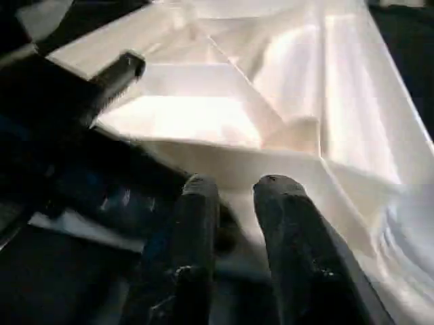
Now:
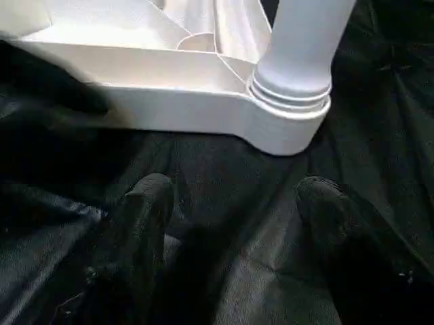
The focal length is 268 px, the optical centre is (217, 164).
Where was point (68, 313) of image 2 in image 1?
on the gripper
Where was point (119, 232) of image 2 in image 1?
on the gripper
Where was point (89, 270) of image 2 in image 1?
on the gripper
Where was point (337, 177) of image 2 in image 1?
out of view
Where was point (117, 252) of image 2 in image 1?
on the gripper
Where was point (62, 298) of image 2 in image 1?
on the gripper
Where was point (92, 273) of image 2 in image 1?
on the gripper
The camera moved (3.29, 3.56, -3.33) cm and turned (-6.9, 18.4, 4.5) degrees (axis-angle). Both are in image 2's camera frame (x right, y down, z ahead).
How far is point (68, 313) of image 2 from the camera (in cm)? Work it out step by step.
Match in image 1: it moves with the camera, so can't triangulate
Estimated depth: about 5.3 cm
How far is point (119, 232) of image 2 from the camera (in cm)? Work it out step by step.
Match in image 1: it moves with the camera, so can't triangulate
Estimated depth: about 7.0 cm
